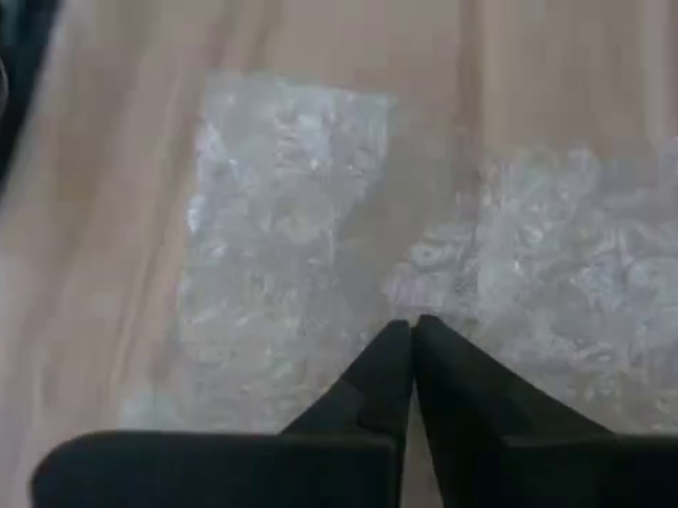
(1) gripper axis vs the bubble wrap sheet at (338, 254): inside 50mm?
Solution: Yes
